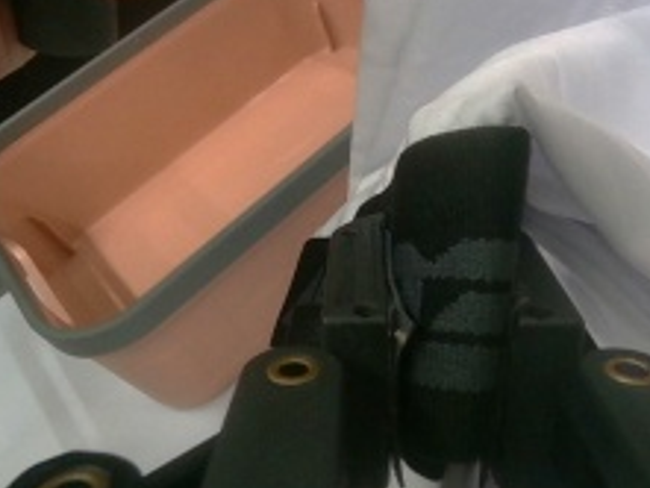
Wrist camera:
[INFO] camera-nearest of the spot at pixel (x=166, y=63) and the spot at pixel (x=369, y=389): The spot at pixel (x=369, y=389)
[INFO] depth reading for the spot at pixel (x=283, y=274): 297 millimeters
[INFO] the spot at pixel (x=219, y=122) distance from the spot at pixel (x=301, y=383): 403 millimeters
[INFO] measured depth of the spot at pixel (x=177, y=151): 445 millimeters
[INFO] the spot at pixel (x=301, y=383) z-depth: 69 millimeters
[INFO] the spot at pixel (x=207, y=213) distance from viewpoint: 410 millimeters
